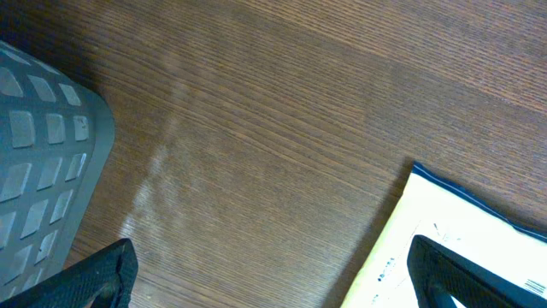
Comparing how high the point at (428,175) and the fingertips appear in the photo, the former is higher.
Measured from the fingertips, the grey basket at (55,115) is 170 mm away.
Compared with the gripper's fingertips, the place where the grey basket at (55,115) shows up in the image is higher.
